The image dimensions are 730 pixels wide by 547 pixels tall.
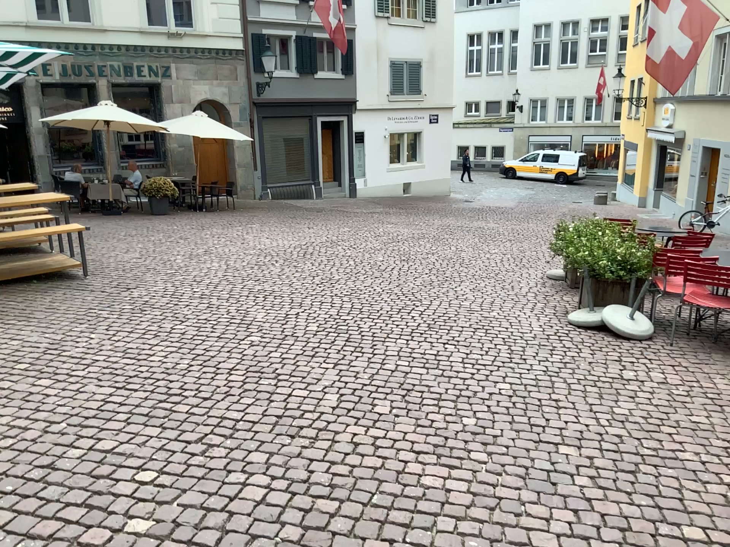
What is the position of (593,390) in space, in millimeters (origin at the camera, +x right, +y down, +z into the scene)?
(1641, 817, 4250)

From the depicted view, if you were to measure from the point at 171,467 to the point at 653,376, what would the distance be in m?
3.54

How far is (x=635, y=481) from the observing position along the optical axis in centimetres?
299

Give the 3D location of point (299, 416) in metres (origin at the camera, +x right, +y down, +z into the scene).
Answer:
(-0.36, 0.86, 3.66)

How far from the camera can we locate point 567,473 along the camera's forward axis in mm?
3047

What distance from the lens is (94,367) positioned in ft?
14.4

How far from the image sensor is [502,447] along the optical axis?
3316 millimetres

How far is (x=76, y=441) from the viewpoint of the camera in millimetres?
3199

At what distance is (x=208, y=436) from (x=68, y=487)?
0.77 metres

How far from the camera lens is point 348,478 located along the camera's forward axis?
2.92 meters

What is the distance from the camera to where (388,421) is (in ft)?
11.9

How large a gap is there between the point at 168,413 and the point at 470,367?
7.45ft

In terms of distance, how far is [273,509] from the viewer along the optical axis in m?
2.62

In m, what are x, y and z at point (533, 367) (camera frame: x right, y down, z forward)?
(1.35, 0.73, 4.71)

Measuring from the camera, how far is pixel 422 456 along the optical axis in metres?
3.19

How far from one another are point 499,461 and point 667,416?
1418 millimetres
